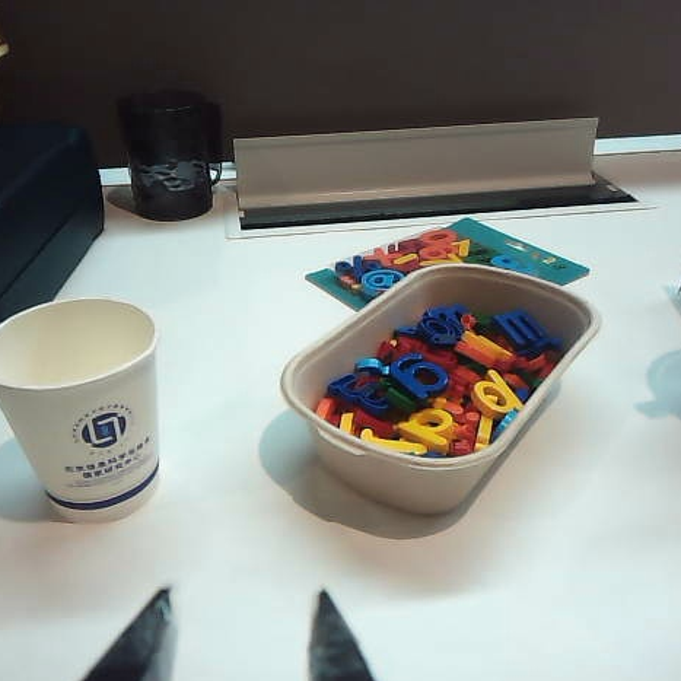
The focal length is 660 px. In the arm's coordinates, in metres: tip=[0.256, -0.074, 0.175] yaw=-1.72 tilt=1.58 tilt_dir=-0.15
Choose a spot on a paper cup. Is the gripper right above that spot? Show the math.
Paper cup: at (66, 368)
Where the gripper would land: below the image
Gap right in the image ≈ -0.112 m
Gap up in the image ≈ 0.209 m
Image right, in the arm's axes = (cos(yaw), sin(yaw)) = (cos(-1.72), sin(-1.72)) = (-0.149, -0.989)
Image up, in the arm's axes = (-sin(yaw), cos(yaw)) = (0.989, -0.149)
Move = gap right · image right + gap up · image up = -0.112 · (-0.149, -0.989) + 0.209 · (0.989, -0.149) = (0.223, 0.080) m
Goal = tip + move = (0.256, -0.074) + (0.223, 0.080) = (0.479, 0.006) m
Distance to move = √(0.223² + 0.080²) = 0.237 m
Lined up (within 0.02 m)? 0.237 ≥ 0.02, so no
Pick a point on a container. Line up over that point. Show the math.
Container: at (406, 481)
Where the gripper would land: below the image
Gap right in the image ≈ 0.044 m
Gap up in the image ≈ 0.158 m
Image right, in the arm's axes = (cos(yaw), sin(yaw)) = (cos(-1.72), sin(-1.72)) = (-0.149, -0.989)
Image up, in the arm's axes = (-sin(yaw), cos(yaw)) = (0.989, -0.149)
Move = gap right · image right + gap up · image up = 0.044 · (-0.149, -0.989) + 0.158 · (0.989, -0.149) = (0.150, -0.067) m
Goal = tip + move = (0.256, -0.074) + (0.150, -0.067) = (0.406, -0.141) m
Distance to move = √(0.150² + (-0.067)²) = 0.164 m
Already lined up (within 0.02 m)? 0.164 ≥ 0.02, so no
